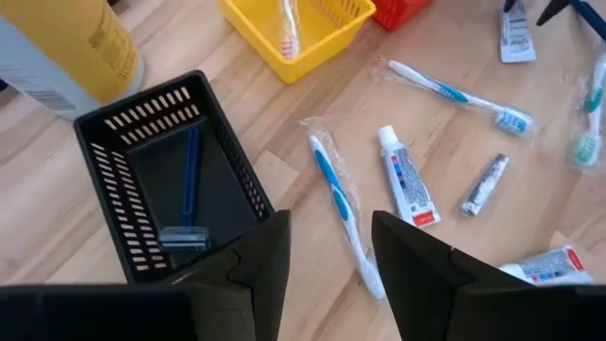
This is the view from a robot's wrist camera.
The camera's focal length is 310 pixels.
Taking 600 mm as the threshold, is the dark blue razor beyond it from the camera? Answer yes or no.
no
Point to the black slotted plastic tray.
(167, 193)
